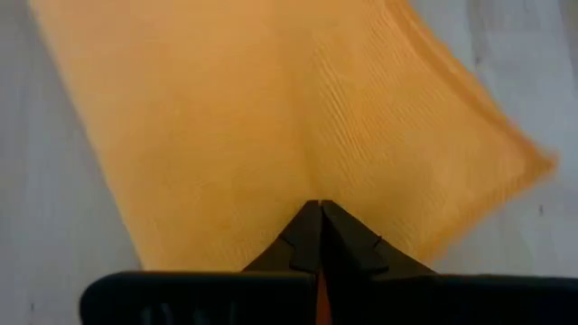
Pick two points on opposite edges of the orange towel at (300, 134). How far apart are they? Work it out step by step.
True span ≈ 17.3 cm
Opposite edges: (88, 134), (520, 134)
Span in pixels = 520 - 88 = 432 px
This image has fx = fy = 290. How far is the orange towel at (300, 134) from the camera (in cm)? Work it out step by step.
Distance = focal length * true span / span in pixels = 290 * 17.3 / 432 = 11.6 cm
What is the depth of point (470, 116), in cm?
12.0
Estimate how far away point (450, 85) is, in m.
0.122
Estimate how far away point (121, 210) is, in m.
0.106
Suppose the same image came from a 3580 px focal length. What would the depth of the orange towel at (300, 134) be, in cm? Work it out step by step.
Distance = focal length * true span / span in pixels = 3580 * 17.3 / 432 = 143.4 cm
